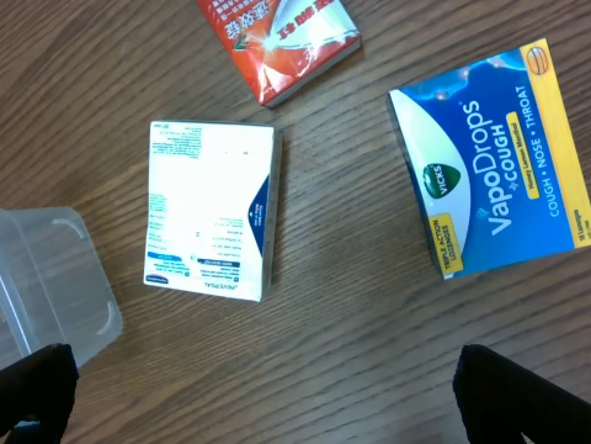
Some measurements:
How far forward is the red packet, measured from the fingertips along where the gripper points (millimetres)? No need to be exact. Tell me briefly. Around 184 mm forward.
how do i move the hand so it points straight at the red packet, left/right and up/down
Give it in millimetres. No need to be exact. Answer in a sentence. The offset is 14 mm right and 71 mm up.
Give me the in-plane correction for aiming the gripper at the box located at (498, 176). Give it in millimetres. No need to be exact. Answer in a sentence. Move the gripper 128 mm right and 3 mm up.
Tell me how far into the scene the box located at (498, 176) sits, measured from the camera. Give it in millimetres. No need to be exact. Tell me briefly. About 215 mm from the camera.
